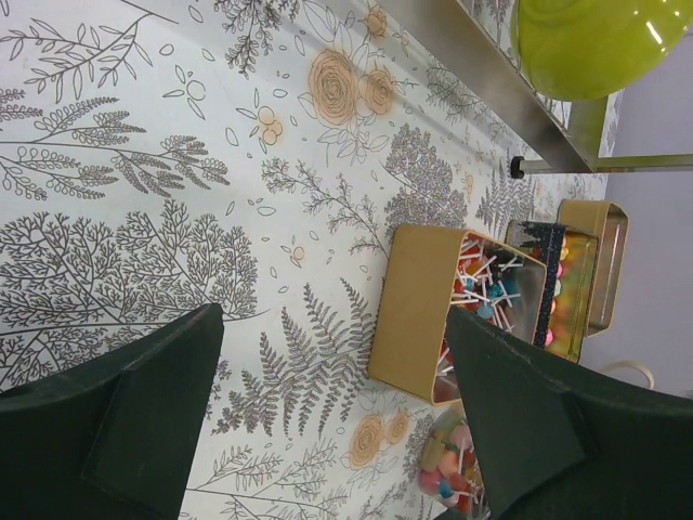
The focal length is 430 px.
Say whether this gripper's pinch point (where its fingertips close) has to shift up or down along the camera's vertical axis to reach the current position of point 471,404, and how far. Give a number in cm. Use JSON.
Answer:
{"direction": "down", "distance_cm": 2.3}

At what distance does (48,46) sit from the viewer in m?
0.137

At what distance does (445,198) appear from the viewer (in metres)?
0.340

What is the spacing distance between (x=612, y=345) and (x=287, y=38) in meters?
0.827

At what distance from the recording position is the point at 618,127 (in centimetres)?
80.3

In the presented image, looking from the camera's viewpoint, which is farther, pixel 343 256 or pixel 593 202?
pixel 593 202

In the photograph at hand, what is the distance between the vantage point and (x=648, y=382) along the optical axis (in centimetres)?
64.5

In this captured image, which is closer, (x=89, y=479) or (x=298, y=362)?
(x=89, y=479)

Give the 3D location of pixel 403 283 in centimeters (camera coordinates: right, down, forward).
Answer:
(4.4, 1.3, 28.4)

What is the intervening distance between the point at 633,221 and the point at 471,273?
60.2 centimetres

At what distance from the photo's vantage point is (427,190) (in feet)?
1.044

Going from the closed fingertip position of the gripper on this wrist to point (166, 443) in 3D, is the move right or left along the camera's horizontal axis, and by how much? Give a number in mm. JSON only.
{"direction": "left", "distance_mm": 40}

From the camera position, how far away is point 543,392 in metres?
0.080

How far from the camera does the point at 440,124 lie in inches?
12.52

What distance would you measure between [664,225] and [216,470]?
0.851m

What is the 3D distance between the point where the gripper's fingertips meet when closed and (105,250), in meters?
0.089

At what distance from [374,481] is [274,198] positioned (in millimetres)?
235

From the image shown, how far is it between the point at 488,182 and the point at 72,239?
349 millimetres

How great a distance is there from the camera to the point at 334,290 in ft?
0.845

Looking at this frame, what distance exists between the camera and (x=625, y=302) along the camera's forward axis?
772mm

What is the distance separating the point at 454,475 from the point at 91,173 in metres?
0.352

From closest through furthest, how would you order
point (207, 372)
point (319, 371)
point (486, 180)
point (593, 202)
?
1. point (207, 372)
2. point (319, 371)
3. point (486, 180)
4. point (593, 202)

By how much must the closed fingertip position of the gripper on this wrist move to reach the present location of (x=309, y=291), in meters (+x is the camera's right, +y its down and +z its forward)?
(-0.015, -0.002, 0.092)

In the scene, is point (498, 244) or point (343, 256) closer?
point (343, 256)

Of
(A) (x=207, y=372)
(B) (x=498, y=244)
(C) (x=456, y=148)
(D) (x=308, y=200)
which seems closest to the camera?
(A) (x=207, y=372)

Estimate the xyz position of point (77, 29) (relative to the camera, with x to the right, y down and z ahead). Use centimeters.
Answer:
(-8.8, -7.9, 14.2)

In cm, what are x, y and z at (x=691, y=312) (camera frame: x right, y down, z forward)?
(59.9, 8.2, 71.0)
